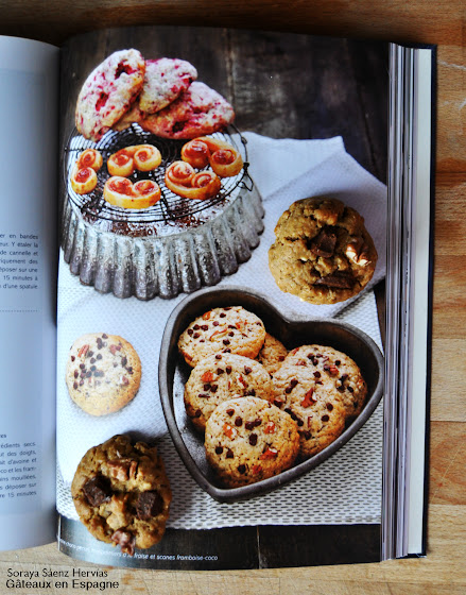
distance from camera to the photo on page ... 34.3 cm
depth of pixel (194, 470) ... 33.0 cm
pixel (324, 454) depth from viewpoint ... 33.0 cm
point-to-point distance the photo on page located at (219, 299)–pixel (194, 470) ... 7.9 cm
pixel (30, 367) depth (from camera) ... 34.4 cm
